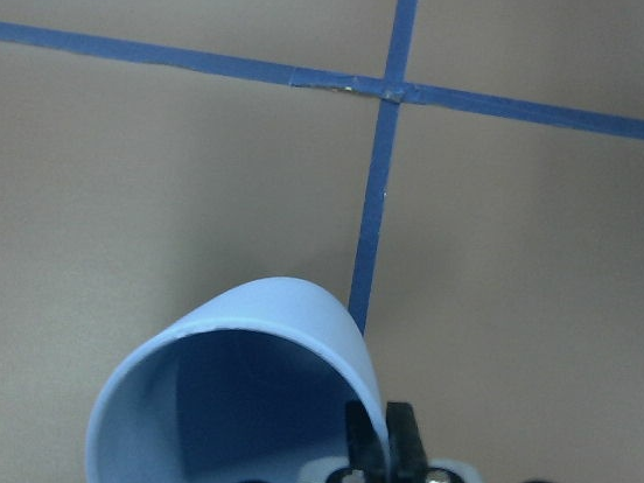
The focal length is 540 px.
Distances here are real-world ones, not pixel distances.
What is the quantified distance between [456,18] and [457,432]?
0.673ft

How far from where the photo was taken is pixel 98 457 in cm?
14.7

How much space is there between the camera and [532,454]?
0.880ft

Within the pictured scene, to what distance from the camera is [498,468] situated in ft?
0.88

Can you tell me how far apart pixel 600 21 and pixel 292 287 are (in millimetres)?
205

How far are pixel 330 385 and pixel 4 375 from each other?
15.8cm

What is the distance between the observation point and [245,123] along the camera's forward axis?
0.866 feet

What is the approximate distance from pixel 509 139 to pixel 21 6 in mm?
244

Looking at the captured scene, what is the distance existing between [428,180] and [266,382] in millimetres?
124

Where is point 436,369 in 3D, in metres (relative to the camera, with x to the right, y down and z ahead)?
(0.057, 0.063, 0.266)

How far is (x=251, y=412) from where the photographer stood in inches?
8.72

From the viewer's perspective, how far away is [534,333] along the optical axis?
268mm

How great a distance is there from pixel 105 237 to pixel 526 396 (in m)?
0.22

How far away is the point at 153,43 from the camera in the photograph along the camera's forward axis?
263mm

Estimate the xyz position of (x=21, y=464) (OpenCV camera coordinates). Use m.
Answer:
(-0.144, 0.108, 0.263)

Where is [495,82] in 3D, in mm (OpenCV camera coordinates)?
(86, -79, 267)

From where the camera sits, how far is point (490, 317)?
267 mm

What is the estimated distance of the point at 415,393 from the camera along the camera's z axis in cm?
26.6
